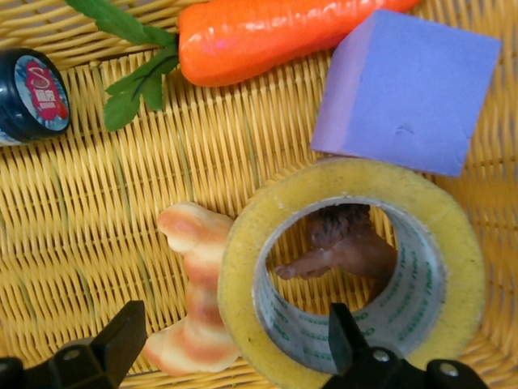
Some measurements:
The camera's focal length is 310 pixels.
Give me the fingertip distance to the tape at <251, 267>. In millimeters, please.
About 43 millimeters.
